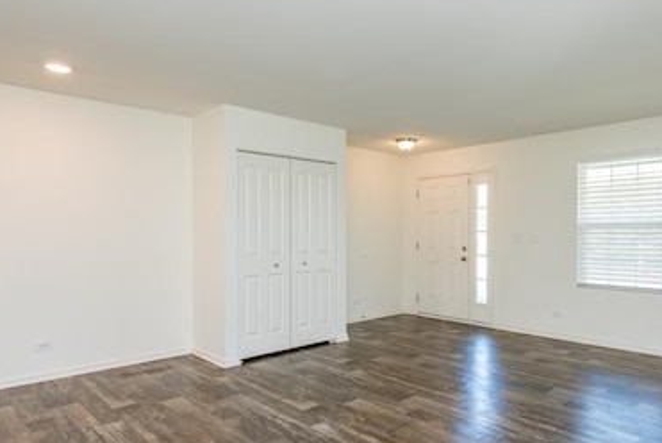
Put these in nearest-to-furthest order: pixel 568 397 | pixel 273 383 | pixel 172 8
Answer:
pixel 172 8, pixel 568 397, pixel 273 383

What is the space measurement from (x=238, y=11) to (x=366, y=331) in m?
4.52

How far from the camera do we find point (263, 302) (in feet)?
16.8

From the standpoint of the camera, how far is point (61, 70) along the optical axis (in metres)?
4.00

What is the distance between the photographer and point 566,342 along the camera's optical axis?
5350 mm

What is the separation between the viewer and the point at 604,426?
2.99 meters

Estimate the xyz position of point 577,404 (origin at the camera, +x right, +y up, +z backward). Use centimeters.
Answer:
(195, -145, -337)

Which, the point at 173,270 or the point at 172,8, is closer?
the point at 172,8

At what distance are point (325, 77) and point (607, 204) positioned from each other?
372 centimetres

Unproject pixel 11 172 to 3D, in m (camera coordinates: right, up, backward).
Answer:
(-2.79, 0.42, -4.47)

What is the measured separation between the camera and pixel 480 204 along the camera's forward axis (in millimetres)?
6520

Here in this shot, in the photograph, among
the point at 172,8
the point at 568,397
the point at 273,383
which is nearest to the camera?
the point at 172,8

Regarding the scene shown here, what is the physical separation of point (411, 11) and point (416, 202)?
490 cm

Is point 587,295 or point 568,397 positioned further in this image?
point 587,295

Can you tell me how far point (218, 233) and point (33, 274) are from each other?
5.40 ft

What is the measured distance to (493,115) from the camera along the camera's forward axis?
16.0 ft

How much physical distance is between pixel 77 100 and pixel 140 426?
315cm

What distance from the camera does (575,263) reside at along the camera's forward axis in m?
5.41

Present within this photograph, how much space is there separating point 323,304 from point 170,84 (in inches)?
115

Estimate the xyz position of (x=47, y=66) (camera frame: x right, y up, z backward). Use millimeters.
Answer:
(-2171, 1188, -3928)

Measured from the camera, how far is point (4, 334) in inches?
173

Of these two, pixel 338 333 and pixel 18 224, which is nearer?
pixel 18 224

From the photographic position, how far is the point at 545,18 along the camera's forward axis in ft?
8.80
